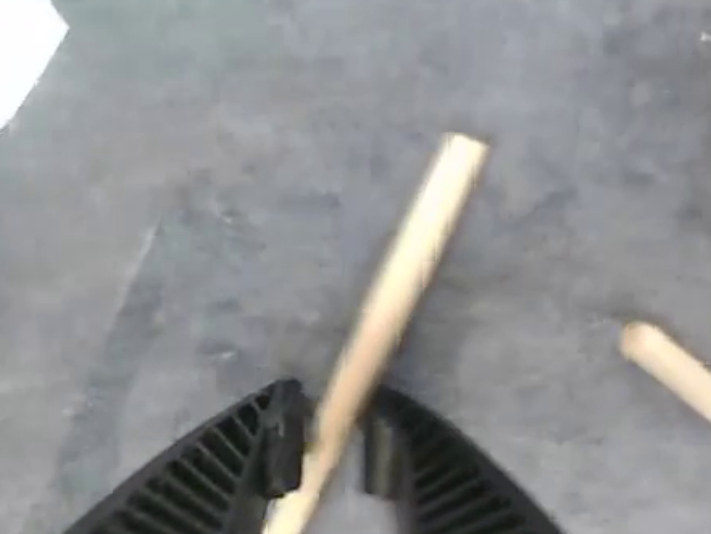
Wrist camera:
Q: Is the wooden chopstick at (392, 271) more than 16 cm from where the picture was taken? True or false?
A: False.
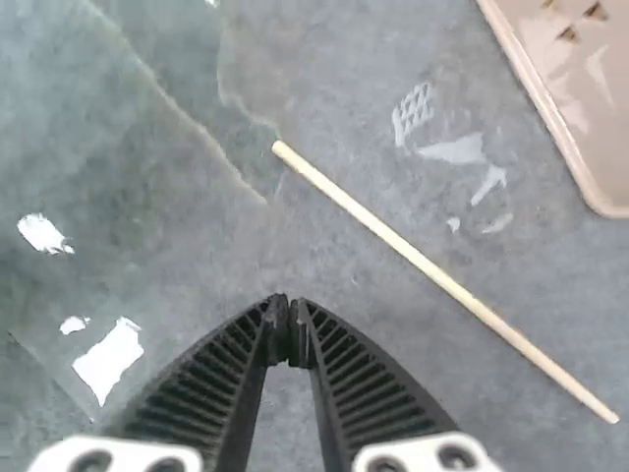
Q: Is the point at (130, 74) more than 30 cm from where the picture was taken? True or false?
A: False.
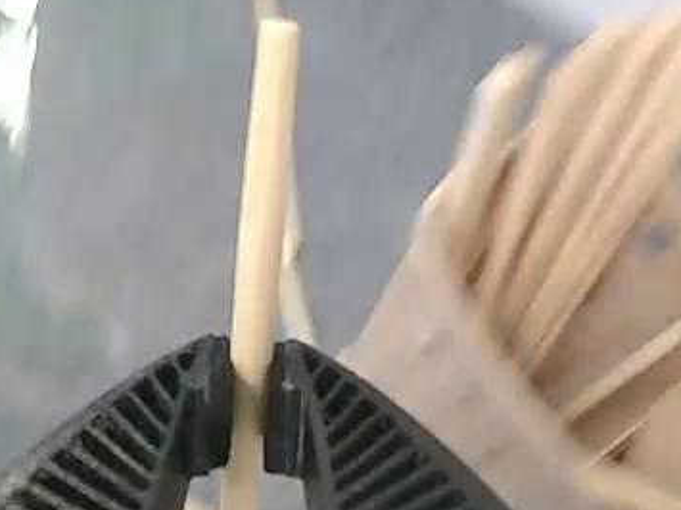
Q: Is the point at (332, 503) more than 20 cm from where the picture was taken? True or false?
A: False.
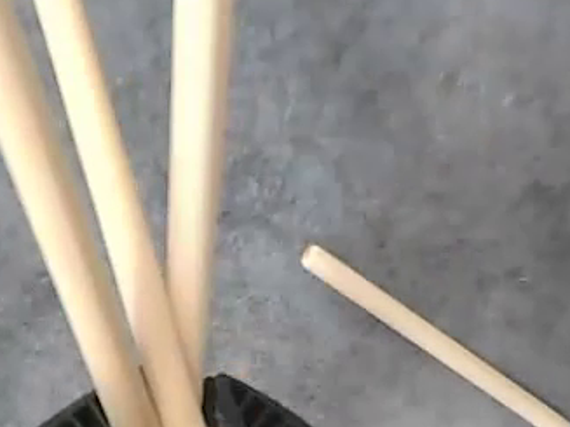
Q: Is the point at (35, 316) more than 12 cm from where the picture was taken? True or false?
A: True.
